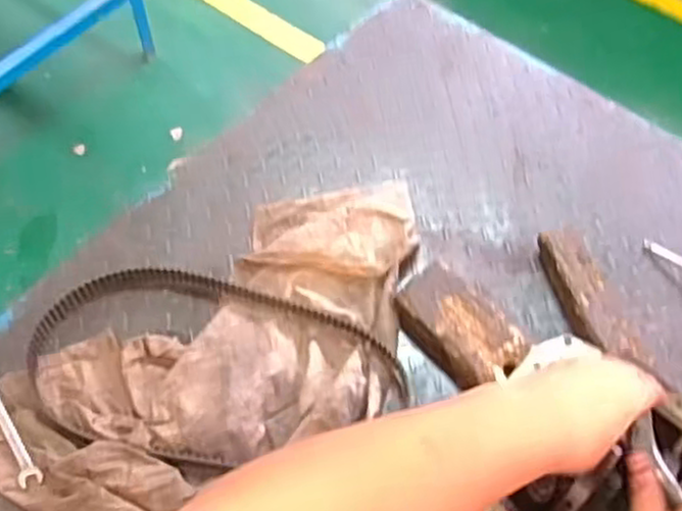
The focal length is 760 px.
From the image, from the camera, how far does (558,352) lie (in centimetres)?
68.6

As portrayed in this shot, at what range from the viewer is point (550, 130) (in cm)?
116.0

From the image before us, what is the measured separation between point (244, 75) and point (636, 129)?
1.235 meters

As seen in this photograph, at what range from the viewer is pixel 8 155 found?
2.066m

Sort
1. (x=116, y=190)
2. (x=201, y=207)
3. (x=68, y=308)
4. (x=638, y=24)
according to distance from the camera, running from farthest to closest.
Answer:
1. (x=638, y=24)
2. (x=116, y=190)
3. (x=201, y=207)
4. (x=68, y=308)

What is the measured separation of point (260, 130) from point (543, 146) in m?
0.433

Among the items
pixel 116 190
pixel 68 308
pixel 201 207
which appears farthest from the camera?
pixel 116 190

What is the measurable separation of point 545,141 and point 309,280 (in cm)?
42.7

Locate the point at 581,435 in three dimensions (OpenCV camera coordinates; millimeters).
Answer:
(161, 120, 499)

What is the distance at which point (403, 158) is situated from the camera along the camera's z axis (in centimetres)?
114.3

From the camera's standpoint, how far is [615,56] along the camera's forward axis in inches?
83.67

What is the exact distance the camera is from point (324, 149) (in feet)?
3.785

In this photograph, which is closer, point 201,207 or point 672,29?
point 201,207

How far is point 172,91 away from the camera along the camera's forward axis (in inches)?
84.12

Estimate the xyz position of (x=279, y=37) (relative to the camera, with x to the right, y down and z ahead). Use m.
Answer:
(-0.180, -0.638, 2.225)

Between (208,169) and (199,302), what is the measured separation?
21.6 centimetres

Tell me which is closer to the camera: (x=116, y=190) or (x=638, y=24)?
(x=116, y=190)

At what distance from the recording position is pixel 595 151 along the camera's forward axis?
1136 mm

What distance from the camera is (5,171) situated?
80.80 inches

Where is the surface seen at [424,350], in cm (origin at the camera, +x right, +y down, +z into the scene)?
(10.8, 12.4, 98.0)

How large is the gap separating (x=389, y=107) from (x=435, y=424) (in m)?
0.823

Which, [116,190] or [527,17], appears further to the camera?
[527,17]

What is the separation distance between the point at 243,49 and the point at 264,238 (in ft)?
4.073
